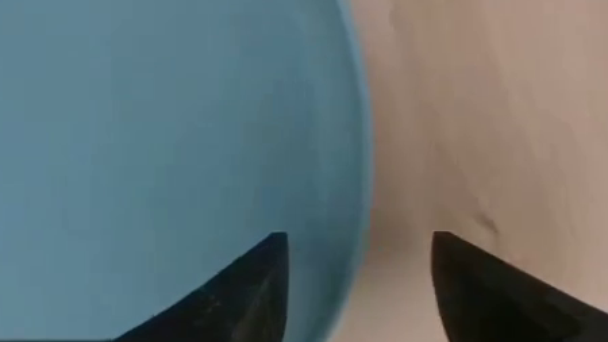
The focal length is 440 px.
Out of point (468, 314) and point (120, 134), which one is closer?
point (468, 314)

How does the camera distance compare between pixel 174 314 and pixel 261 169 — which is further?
pixel 261 169

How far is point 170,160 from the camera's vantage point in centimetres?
11.5

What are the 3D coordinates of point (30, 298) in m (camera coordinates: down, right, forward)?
(0.036, -0.076, 0.125)

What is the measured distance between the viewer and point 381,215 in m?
0.113

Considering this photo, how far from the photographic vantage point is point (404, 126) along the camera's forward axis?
0.359 ft

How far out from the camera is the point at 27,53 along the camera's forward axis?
0.378 ft

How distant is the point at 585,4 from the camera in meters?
0.102

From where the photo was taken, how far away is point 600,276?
11.0 cm

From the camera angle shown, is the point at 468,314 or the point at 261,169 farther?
the point at 261,169

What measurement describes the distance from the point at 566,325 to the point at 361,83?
67mm

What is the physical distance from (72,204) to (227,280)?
65 mm

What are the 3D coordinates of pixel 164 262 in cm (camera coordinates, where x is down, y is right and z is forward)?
(2.5, -3.7, 11.9)

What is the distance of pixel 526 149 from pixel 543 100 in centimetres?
1.3

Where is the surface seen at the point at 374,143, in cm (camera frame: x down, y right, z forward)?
(-0.7, 1.8, 11.1)

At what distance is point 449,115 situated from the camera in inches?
4.26

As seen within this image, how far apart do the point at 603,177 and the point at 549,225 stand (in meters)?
0.018

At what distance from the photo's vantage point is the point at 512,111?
0.107 metres

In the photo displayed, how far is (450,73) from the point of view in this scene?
0.107 meters

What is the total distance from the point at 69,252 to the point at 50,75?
0.047 meters
